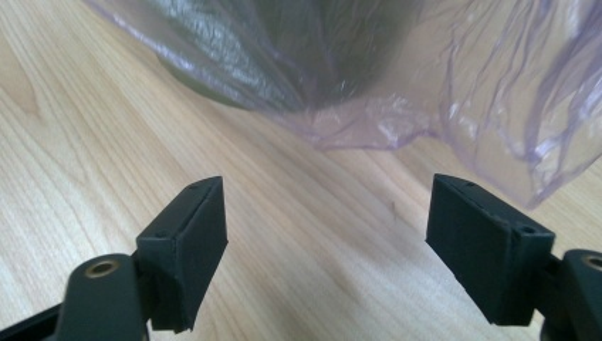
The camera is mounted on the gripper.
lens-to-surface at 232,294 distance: 12.6 cm
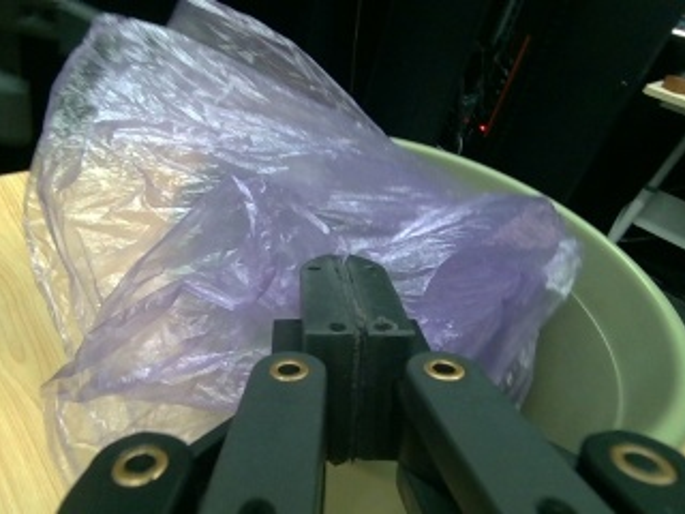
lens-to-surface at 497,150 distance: 208.9 cm
